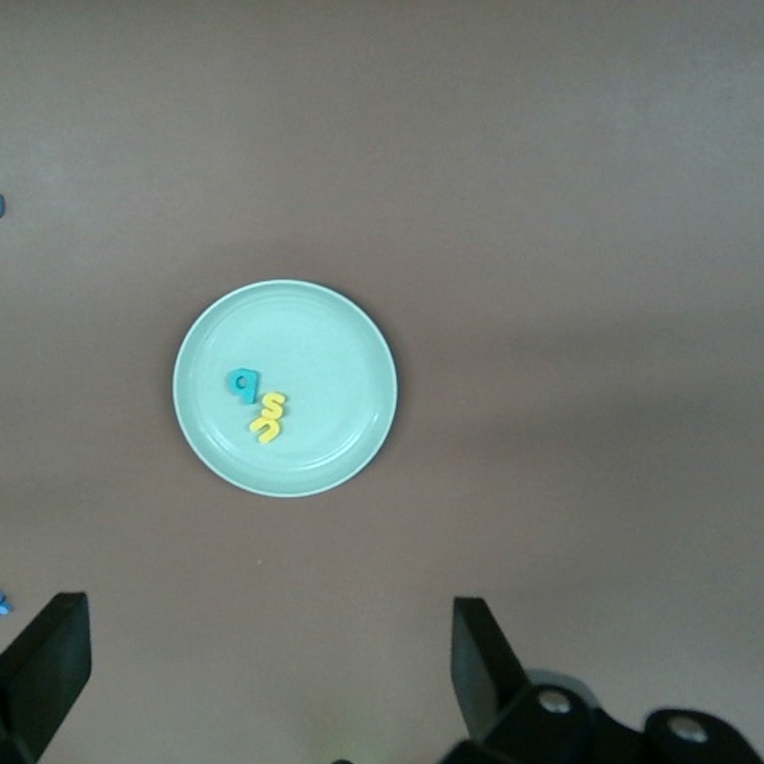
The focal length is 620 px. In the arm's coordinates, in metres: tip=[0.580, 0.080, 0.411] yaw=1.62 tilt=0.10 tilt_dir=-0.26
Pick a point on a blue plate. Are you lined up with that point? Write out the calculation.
Blue plate: pixel (315, 350)
Spot straight below the gripper: (314, 356)
Gap right in the image: about 0.001 m
Gap up in the image: about 0.005 m
Image right, in the arm's axes = (cos(yaw), sin(yaw)) = (cos(1.62), sin(1.62)) = (-0.049, 0.999)
Image up, in the arm's axes = (-sin(yaw), cos(yaw)) = (-0.999, -0.049)
Move = gap right * image right + gap up * image up = 0.001 * (-0.049, 0.999) + 0.005 * (-0.999, -0.049) = (-0.005, 0.001) m
Goal = tip + move = (0.580, 0.080) + (-0.005, 0.001) = (0.575, 0.081) m
Length of the move = sqrt((-0.005)^2 + 0.001^2) = 0.005 m
Lined up (within 0.02 m)? 0.005 < 0.02, so yes
